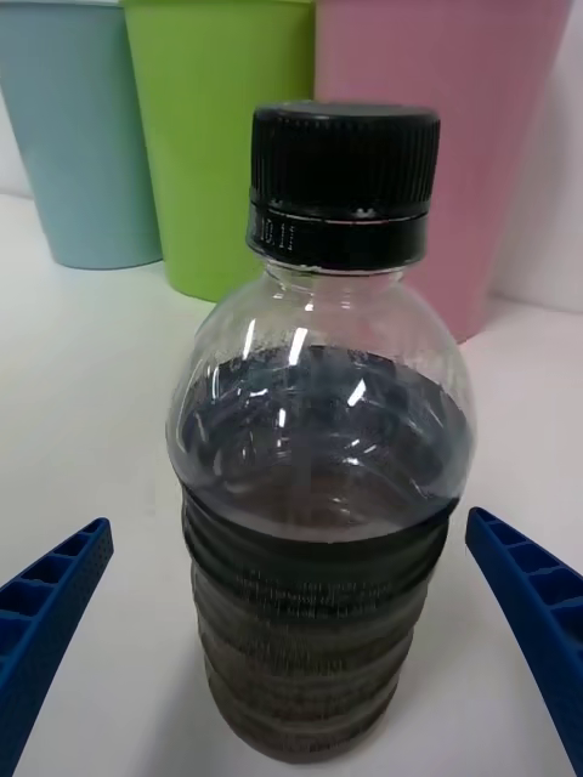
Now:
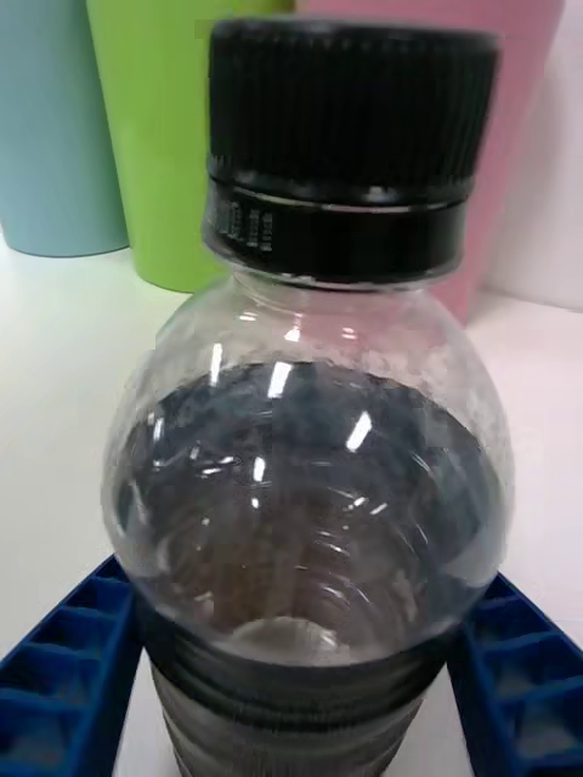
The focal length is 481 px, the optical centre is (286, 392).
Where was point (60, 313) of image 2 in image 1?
[99, 319]
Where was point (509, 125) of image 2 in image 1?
[513, 141]
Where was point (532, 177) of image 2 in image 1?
[541, 188]
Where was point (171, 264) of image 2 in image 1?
[201, 273]
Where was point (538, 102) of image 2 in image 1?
[545, 118]
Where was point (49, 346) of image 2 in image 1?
[90, 348]
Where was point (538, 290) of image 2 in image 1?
[550, 296]
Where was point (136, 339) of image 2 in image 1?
[169, 341]
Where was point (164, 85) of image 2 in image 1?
[197, 112]
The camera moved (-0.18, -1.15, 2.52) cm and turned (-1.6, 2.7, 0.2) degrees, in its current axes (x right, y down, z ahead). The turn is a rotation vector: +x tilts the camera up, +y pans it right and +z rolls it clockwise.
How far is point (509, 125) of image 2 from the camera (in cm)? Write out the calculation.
In image 1: (513, 141)
Lens distortion: small
With the camera's turn undone = (513, 141) rotated by (1.6, -2.7, -0.2) degrees = (488, 128)
Disparity in x = 488 - 509 = -21 px
Pixels from centre = 488 - 286 = 202 px
Depth = (focal length * move right - pixels from centre * move ahead) / disparity = (481 * (-0.18) - 202 * 2.52) / (-21) = (-86.58 - 509.04) / (-21) = -595.62 / (-21) = 28.4 cm
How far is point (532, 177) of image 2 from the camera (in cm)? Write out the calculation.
In image 1: (541, 188)
Lens distortion: small
With the camera's turn undone = (541, 188) rotated by (1.6, -2.7, -0.2) degrees = (515, 176)
Disparity in x = 515 - 532 = -17 px
Pixels from centre = 515 - 286 = 229 px
Depth = (focal length * move right - pixels from centre * move ahead) / disparity = (481 * (-0.18) - 229 * 2.52) / (-17) = (-86.58 - 577.08) / (-17) = -663.66 / (-17) = 39.0 cm
